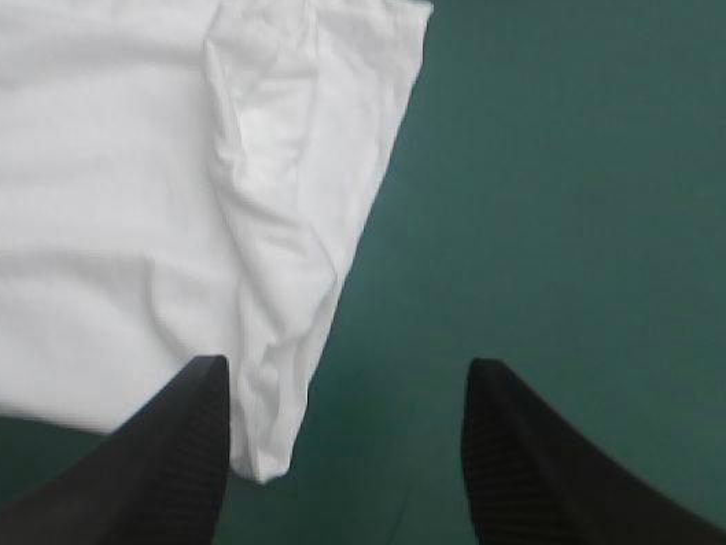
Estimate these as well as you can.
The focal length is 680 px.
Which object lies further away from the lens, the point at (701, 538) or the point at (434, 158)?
the point at (434, 158)

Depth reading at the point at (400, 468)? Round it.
34cm

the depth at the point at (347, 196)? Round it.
36cm

